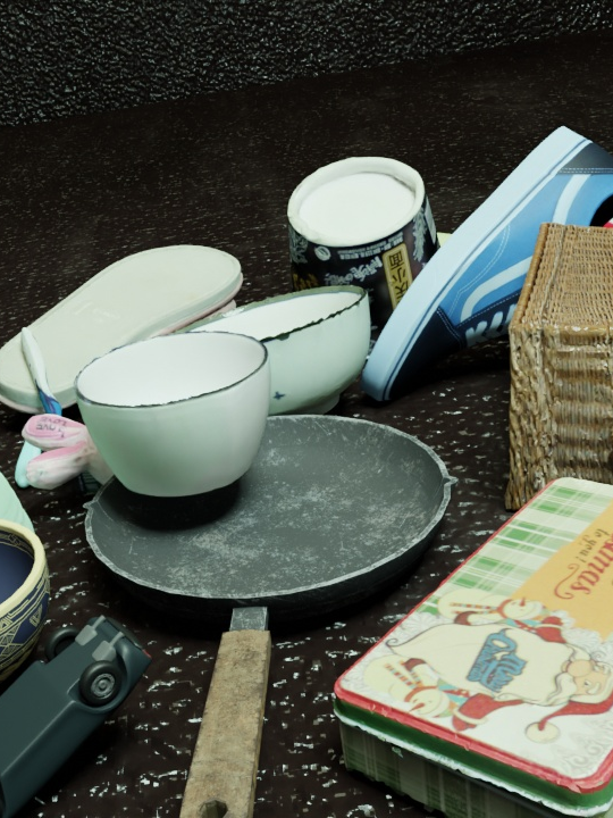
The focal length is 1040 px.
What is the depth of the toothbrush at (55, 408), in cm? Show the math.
Edge pixels: (19, 334), (91, 494)
Real span across the view ≈ 12.6 cm
Span in pixels = sqrt((91 - 19)^2 + (494 - 334)^2) = 175 px
Depth = focal length * real span / span in pixels = 1040 * 12.6 / 175 = 74.9 cm
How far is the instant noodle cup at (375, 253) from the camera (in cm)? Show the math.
Edge pixels: (375, 156), (375, 334)
Real span across the view ≈ 14.1 cm
Span in pixels = 334 - 156 = 178 px
Depth = focal length * real span / span in pixels = 1040 * 14.1 / 178 = 82.4 cm
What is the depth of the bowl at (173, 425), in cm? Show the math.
Edge pixels: (78, 402), (269, 402)
Real span across the view ≈ 11.2 cm
Span in pixels = 269 - 78 = 191 px
Depth = focal length * real span / span in pixels = 1040 * 11.2 / 191 = 61.0 cm
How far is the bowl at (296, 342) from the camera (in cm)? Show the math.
Edge pixels: (185, 330), (371, 330)
Real span across the view ≈ 12.9 cm
Span in pixels = 371 - 185 = 186 px
Depth = focal length * real span / span in pixels = 1040 * 12.9 / 186 = 72.1 cm
